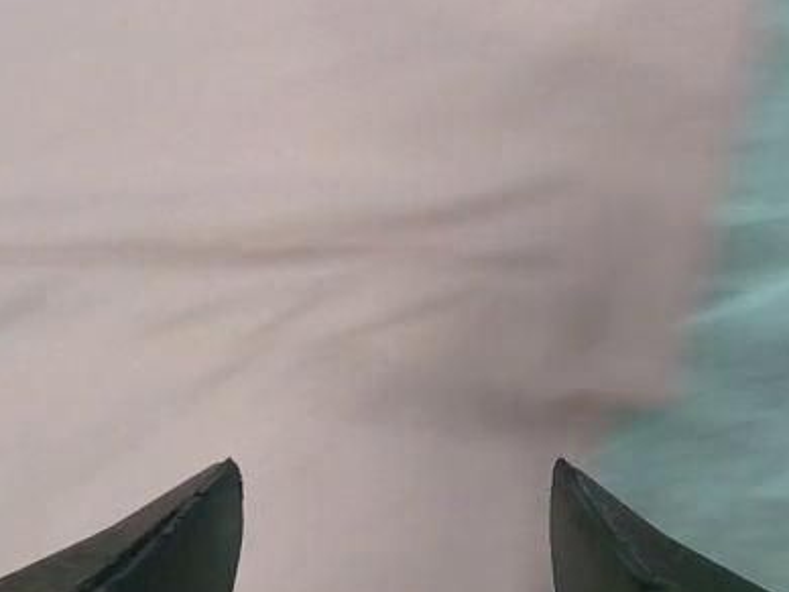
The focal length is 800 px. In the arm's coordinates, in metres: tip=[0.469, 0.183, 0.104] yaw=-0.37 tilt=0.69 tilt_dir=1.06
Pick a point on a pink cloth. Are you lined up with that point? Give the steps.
Pink cloth: at (326, 194)
Spot straight below the gripper: (372, 389)
Offset right in the image ≈ -0.012 m
Offset up in the image ≈ 0.055 m
Image right, in the arm's axes = (cos(yaw), sin(yaw)) = (cos(-0.37), sin(-0.37)) = (0.932, -0.362)
Image up, in the arm's axes = (-sin(yaw), cos(yaw)) = (0.362, 0.932)
Move = offset right · image right + offset up · image up = -0.012 · (0.932, -0.362) + 0.055 · (0.362, 0.932) = (0.009, 0.056) m
Goal = tip + move = (0.469, 0.183) + (0.009, 0.056) = (0.478, 0.239) m
Distance to move = √(0.009² + 0.056²) = 0.057 m
Lined up (within 0.02 m)? 0.057 ≥ 0.02, so no
